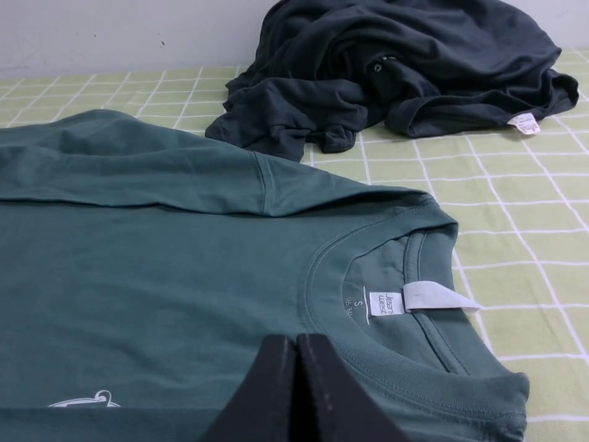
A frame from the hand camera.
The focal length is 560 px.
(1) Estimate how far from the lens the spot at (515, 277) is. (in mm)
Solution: 357
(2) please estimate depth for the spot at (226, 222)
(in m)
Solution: 0.428
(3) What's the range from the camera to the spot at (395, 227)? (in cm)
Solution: 40.8
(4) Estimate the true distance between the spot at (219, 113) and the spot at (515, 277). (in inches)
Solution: 14.2
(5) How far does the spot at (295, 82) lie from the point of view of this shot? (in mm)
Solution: 518
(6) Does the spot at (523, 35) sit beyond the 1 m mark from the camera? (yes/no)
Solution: No.
